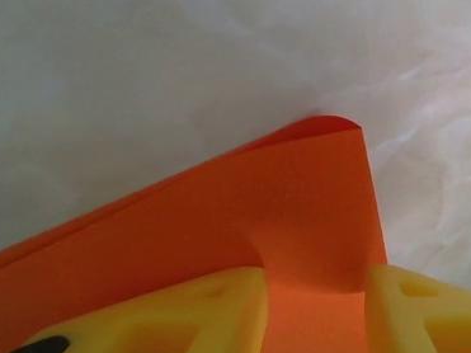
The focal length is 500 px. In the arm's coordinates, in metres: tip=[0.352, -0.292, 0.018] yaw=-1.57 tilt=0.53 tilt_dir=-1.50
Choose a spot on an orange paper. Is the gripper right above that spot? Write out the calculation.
Orange paper: pixel (283, 205)
Spot straight below the gripper: (306, 279)
Gap right in the image ≈ -0.004 m
Gap up in the image ≈ 0.018 m
Image right, in the arm's axes = (cos(yaw), sin(yaw)) = (cos(-1.57), sin(-1.57)) = (0.001, -1.000)
Image up, in the arm's axes = (-sin(yaw), cos(yaw)) = (1.000, 0.001)
Move = gap right · image right + gap up · image up = -0.004 · (0.001, -1.000) + 0.018 · (1.000, 0.001) = (0.018, 0.004) m
New position = tip + move = (0.352, -0.292) + (0.018, 0.004) = (0.370, -0.288) m
Length of the move = √(0.018² + 0.004²) = 0.018 m
Lined up (within 0.02 m)? 0.018 < 0.02, so yes
